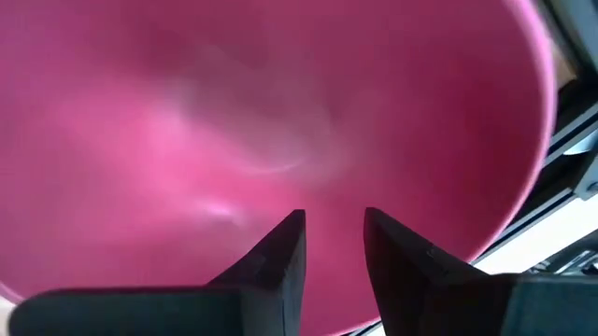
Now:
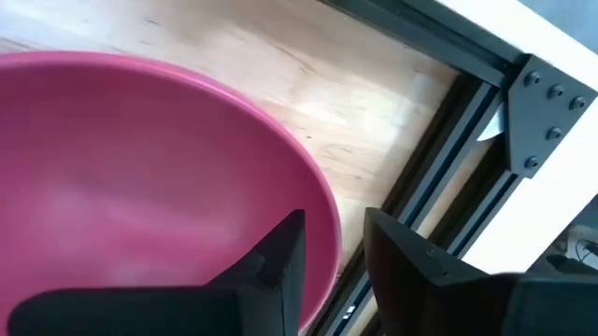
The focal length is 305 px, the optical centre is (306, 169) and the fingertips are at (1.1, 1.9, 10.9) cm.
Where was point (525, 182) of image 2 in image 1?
[577, 202]
